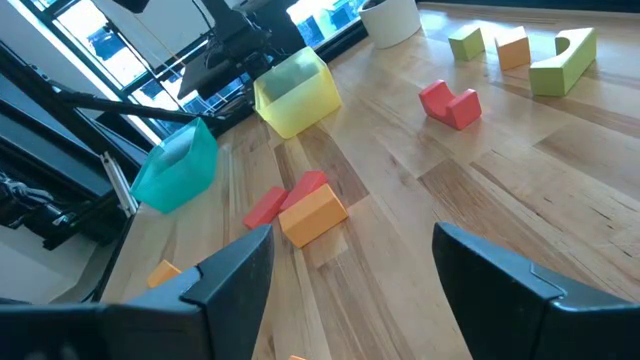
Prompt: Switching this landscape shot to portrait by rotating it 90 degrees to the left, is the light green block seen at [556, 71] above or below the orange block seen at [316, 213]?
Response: Above.

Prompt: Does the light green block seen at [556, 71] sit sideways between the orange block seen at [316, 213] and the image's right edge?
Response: Yes.

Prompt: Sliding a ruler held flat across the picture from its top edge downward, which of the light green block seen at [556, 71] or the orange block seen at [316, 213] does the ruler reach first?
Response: The light green block.

